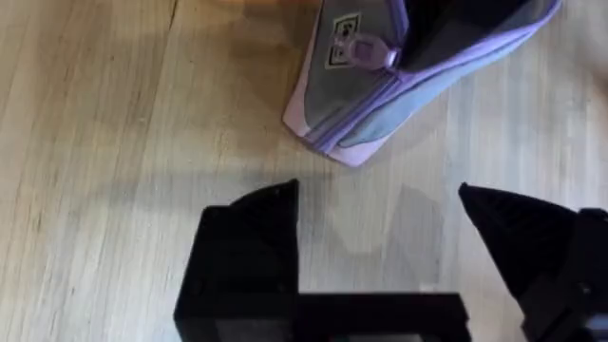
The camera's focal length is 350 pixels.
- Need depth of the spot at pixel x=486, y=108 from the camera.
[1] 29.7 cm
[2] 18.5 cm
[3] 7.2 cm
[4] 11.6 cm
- 1
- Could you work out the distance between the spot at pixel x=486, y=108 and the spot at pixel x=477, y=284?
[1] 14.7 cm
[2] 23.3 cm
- 1
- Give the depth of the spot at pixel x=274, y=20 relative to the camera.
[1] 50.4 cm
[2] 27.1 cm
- 2
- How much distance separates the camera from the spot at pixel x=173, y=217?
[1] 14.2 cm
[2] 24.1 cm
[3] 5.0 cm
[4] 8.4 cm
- 2
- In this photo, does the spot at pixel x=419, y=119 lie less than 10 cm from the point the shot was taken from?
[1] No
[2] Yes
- 1
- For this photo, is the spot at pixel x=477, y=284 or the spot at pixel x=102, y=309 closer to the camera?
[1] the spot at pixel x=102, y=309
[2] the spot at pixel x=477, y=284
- 1
